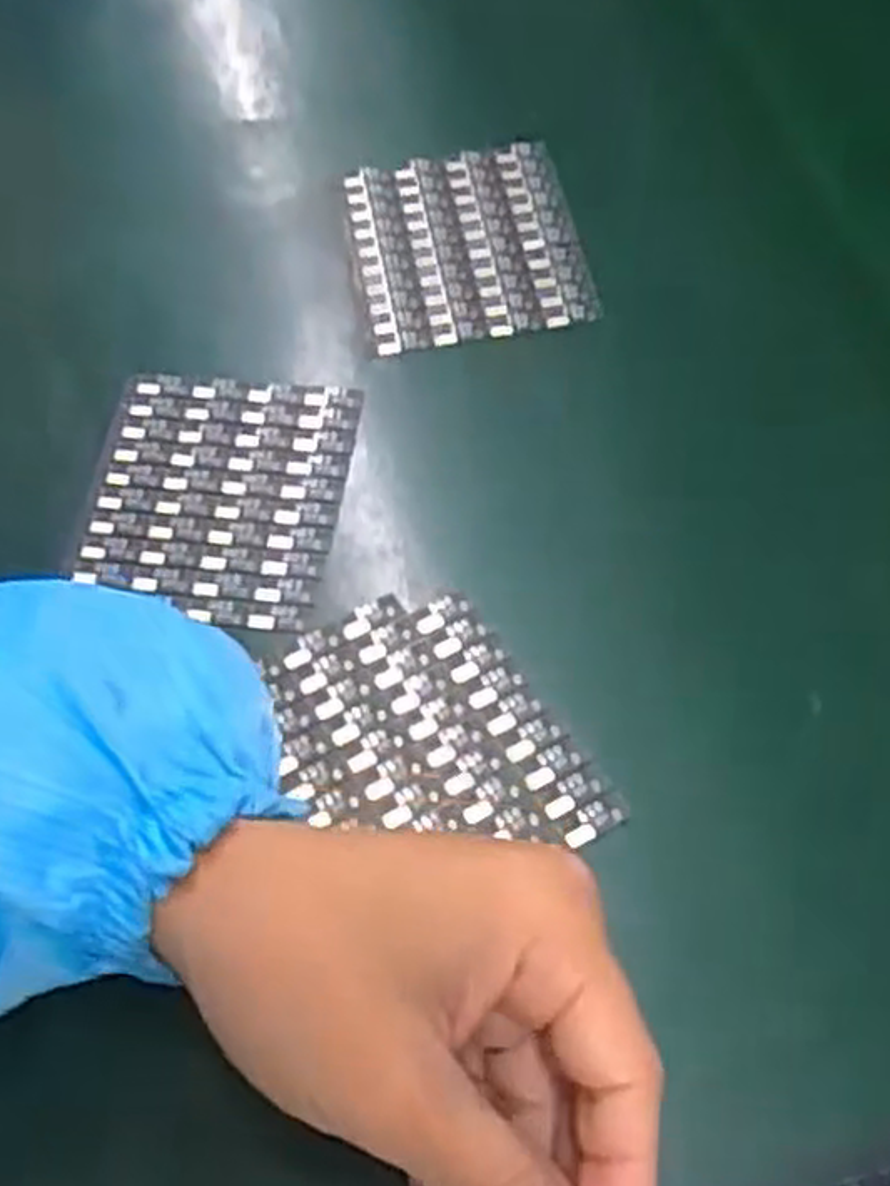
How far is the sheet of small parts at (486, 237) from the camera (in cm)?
44.5
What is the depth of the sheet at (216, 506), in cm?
39.6
